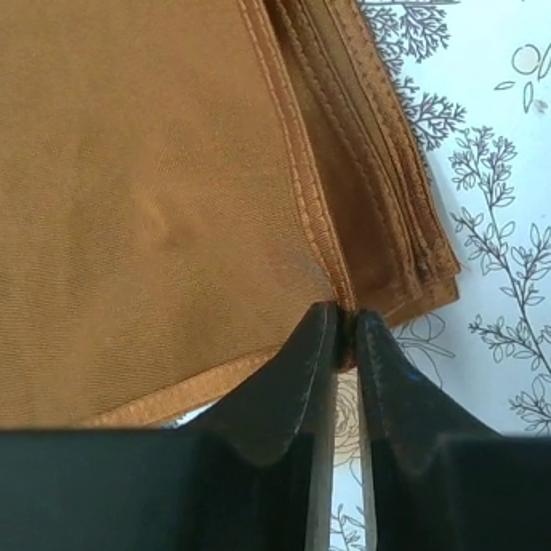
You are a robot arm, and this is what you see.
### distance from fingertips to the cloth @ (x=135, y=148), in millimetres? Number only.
83

